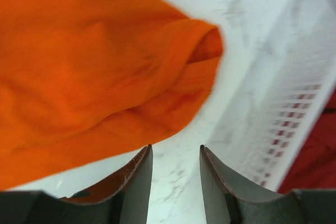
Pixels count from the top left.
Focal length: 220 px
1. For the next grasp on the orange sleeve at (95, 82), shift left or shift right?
left
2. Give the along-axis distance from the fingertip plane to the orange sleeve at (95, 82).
3.2 in
